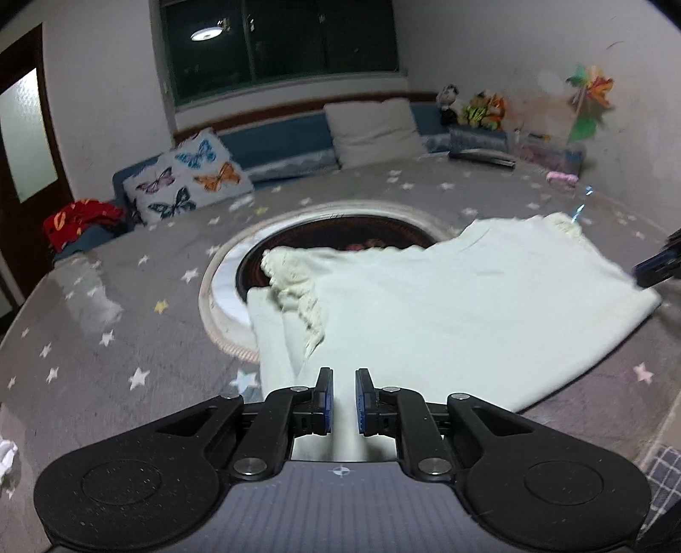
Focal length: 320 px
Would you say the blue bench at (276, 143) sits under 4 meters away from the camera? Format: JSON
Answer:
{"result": true}
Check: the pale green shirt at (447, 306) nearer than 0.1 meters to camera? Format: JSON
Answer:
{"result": false}
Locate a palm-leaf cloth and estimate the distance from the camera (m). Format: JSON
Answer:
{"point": null, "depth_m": null}
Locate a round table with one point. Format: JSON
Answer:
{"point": [127, 297]}
